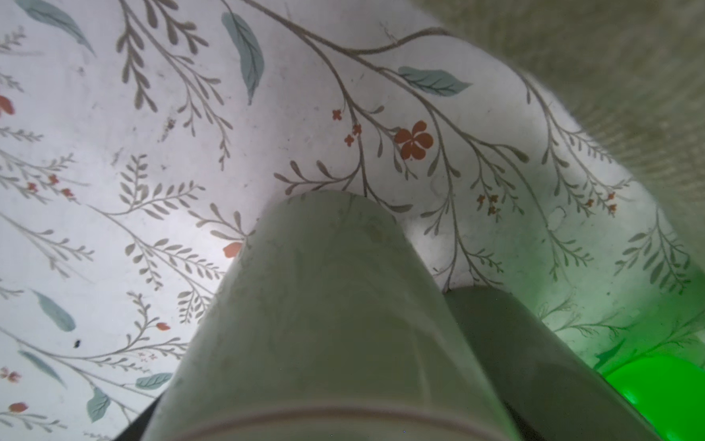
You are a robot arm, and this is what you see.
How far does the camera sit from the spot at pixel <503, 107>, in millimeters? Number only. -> 116
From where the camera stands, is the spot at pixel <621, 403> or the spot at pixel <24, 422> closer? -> spot at pixel <621, 403>
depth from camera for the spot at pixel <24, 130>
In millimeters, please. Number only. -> 99
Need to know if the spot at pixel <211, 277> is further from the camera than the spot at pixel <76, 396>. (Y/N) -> N
